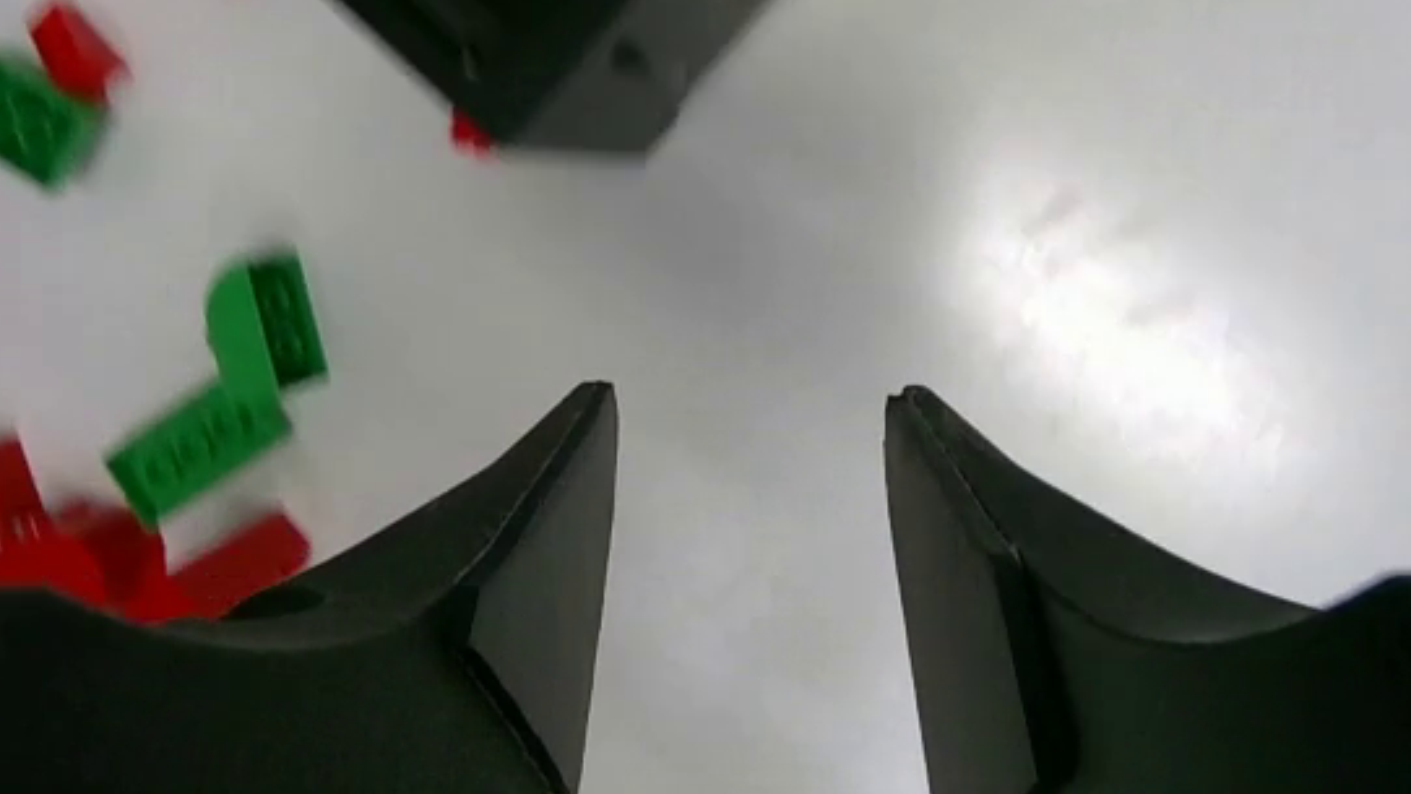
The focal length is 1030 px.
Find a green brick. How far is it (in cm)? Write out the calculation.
Position in the image: (219, 430)
Endpoints: (176, 410), (220, 478)
Size in the image = sqrt((220 - 176)**2 + (478 - 410)**2) = 81 px
Real size ~ 2.9 cm
Depth = focal length * real size / size in the image = 1030 * 2.9 / 81 = 36.9 cm
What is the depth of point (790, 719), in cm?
35.7
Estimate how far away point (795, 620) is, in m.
0.35
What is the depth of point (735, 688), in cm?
35.8
